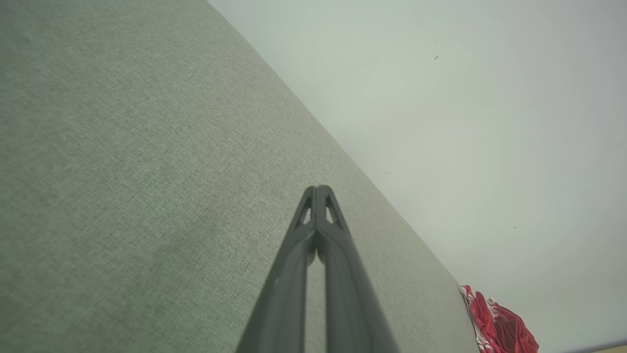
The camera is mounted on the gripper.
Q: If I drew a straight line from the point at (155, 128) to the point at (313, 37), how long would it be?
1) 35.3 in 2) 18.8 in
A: 2) 18.8 in
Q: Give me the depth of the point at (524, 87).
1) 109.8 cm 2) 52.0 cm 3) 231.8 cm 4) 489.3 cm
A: 2) 52.0 cm
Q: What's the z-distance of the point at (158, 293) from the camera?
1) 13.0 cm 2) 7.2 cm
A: 1) 13.0 cm
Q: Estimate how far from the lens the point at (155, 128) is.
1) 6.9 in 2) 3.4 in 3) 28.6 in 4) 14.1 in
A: 1) 6.9 in
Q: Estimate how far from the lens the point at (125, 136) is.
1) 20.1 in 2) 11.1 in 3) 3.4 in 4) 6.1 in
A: 4) 6.1 in
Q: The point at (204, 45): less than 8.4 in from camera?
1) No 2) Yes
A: 1) No
